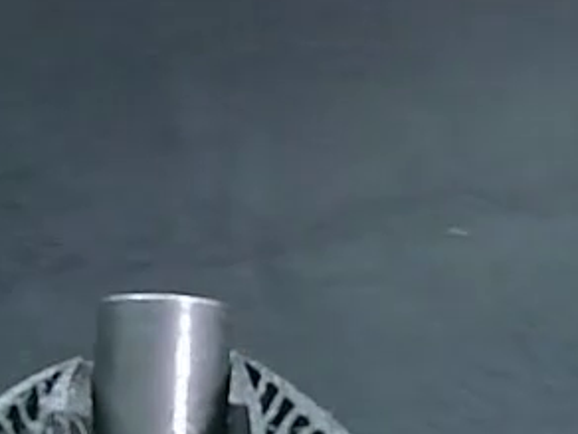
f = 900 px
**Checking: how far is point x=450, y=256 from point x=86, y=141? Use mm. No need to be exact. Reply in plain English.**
The segment joining point x=450, y=256 and point x=86, y=141 has a length of 129 millimeters.

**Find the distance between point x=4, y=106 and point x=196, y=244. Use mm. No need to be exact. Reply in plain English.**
A straight line from point x=4, y=106 to point x=196, y=244 would be 88 millimeters long.

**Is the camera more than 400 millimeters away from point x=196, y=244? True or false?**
False

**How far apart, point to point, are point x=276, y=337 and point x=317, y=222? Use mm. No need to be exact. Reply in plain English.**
The Euclidean distance from point x=276, y=337 to point x=317, y=222 measures 46 millimeters.

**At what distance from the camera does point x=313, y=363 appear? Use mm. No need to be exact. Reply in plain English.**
Point x=313, y=363 sits 275 millimeters from the camera.

